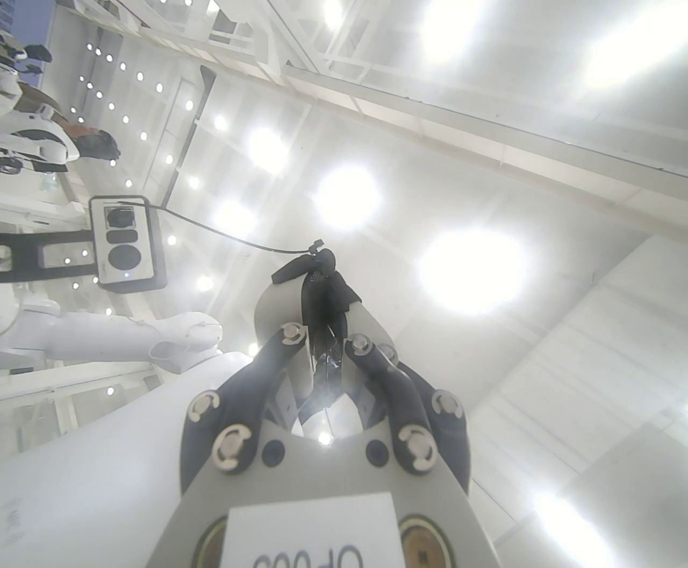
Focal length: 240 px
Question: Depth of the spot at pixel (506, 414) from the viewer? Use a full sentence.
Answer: The z-distance from the camera to the spot at pixel (506, 414) is 257 centimetres.

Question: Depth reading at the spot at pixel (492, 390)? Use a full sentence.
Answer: From the viewpoint of this photo, the spot at pixel (492, 390) is 263 centimetres away.

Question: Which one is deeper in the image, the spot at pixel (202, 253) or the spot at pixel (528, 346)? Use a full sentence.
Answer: Of the two, the spot at pixel (528, 346) and the spot at pixel (202, 253), the farther is the spot at pixel (202, 253).

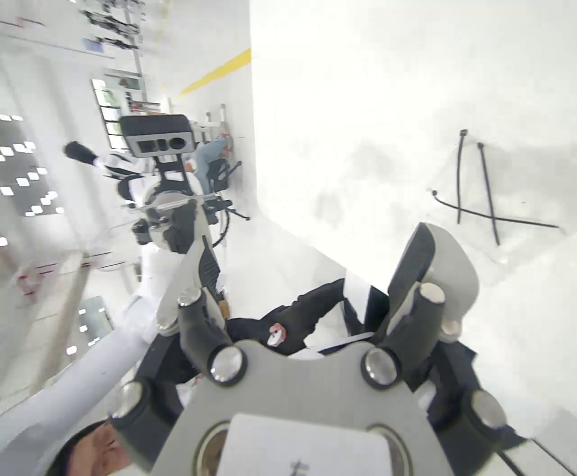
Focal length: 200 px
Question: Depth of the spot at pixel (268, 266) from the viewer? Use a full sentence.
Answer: The z-distance from the camera to the spot at pixel (268, 266) is 239 centimetres.

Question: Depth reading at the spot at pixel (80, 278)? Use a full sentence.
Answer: From the viewpoint of this photo, the spot at pixel (80, 278) is 489 centimetres away.

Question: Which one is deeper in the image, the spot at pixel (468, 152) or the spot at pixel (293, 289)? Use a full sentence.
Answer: Of the two, the spot at pixel (293, 289) and the spot at pixel (468, 152), the farther is the spot at pixel (293, 289).

